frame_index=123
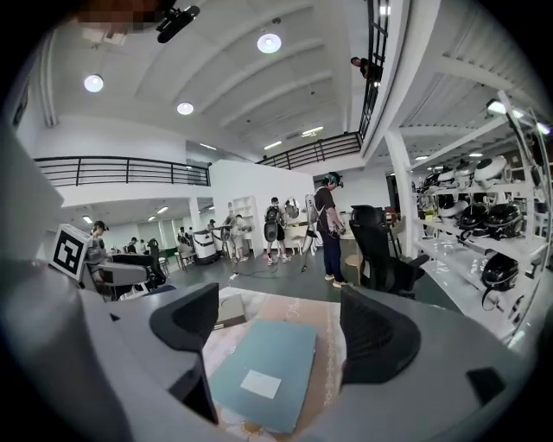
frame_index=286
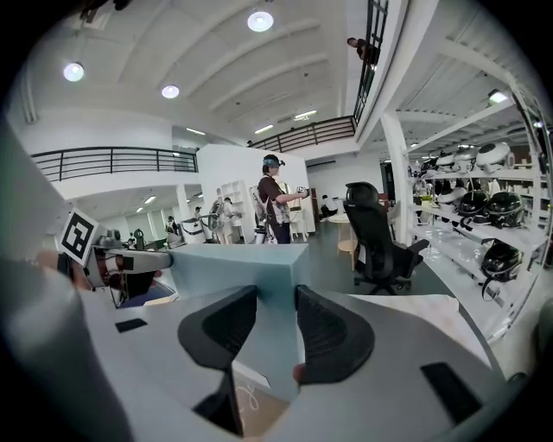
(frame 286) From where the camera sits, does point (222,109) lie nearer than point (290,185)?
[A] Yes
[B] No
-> B
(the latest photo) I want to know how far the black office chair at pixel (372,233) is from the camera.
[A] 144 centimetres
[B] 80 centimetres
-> B
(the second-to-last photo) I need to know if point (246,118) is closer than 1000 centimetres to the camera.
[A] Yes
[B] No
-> A
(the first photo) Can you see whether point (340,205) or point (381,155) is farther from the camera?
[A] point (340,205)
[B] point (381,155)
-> A
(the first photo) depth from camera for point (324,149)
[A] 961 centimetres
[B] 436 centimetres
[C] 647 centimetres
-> B
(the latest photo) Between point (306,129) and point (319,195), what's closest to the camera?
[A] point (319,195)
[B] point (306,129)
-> B
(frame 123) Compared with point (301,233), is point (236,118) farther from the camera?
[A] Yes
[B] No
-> A
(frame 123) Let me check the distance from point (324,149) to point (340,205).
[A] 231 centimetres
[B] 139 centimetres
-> A
